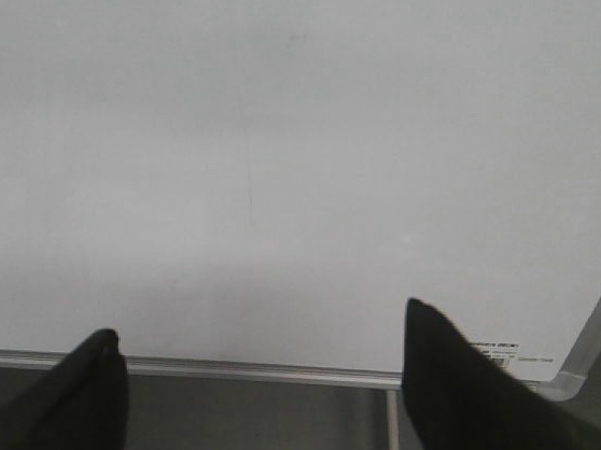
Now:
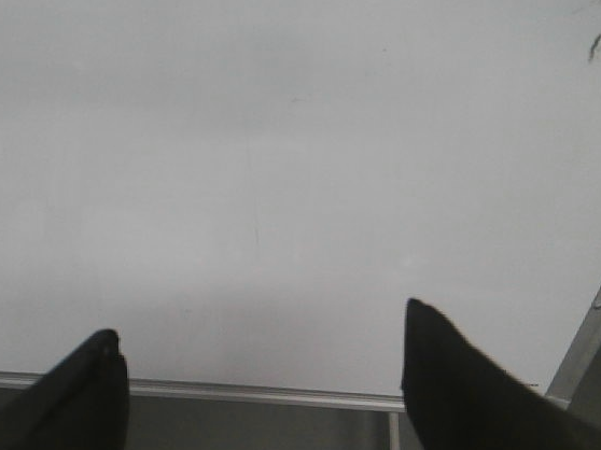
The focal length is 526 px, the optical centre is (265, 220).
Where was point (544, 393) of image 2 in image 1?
[558, 369]
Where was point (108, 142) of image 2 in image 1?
[86, 96]
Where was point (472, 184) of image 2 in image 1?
[489, 143]
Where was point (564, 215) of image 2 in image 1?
[588, 177]
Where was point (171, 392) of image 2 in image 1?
[162, 370]
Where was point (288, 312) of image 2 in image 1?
[286, 285]
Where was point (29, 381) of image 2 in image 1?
[11, 360]
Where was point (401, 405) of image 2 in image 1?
[405, 382]
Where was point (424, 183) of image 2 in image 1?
[437, 142]
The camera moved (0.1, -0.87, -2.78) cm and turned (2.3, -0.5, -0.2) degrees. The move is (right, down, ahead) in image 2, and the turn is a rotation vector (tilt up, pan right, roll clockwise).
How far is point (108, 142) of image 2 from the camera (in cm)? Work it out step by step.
In image 1: (86, 96)
Lens distortion: small
With the camera's turn undone = (86, 96) rotated by (-2.3, 0.5, 0.2) degrees = (93, 118)
Shift in y = 118 - 142 = -24 px
Pixels from centre = 118 - 220 = -102 px
Depth = (focal length * move down - pixels from centre * move ahead) / shift = (526 * (-0.87) - (-102) * (-2.78)) / (-24) = (-457.62 - 283.56) / (-24) = -741.18 / (-24) = 30.9 cm
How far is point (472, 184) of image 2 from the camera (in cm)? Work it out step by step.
In image 1: (489, 143)
Lens distortion: small
With the camera's turn undone = (489, 143) rotated by (-2.3, 0.5, 0.2) degrees = (494, 165)
Shift in x = 494 - 472 = 22 px
Pixels from centre = 494 - 265 = 229 px
Depth = (focal length * move right - pixels from centre * move ahead) / shift = (526 * 0.1 - 229 * (-2.78)) / 22 = (52.6 - (-636.62)) / 22 = 689.22 / 22 = 31.3 cm
